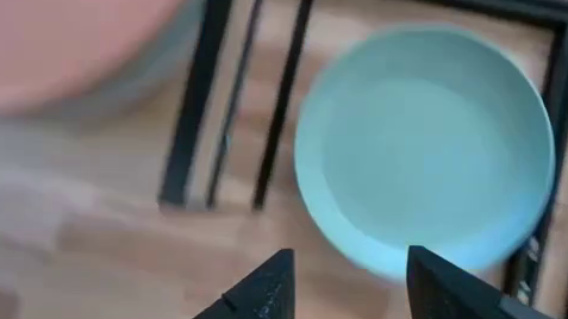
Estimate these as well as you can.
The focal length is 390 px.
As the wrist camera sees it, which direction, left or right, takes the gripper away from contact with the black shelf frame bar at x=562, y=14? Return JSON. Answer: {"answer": "left"}
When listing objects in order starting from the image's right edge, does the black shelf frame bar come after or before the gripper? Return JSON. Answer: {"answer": "before"}
